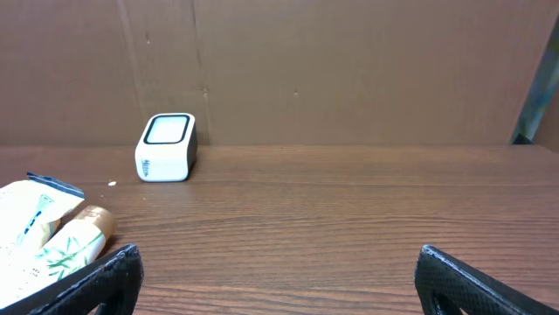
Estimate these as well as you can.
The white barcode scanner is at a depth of 49.5 cm.
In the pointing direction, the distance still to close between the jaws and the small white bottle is 16.4 cm.
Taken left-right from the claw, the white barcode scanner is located 19.3 cm left.
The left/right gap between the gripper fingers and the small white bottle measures 22.4 cm left.
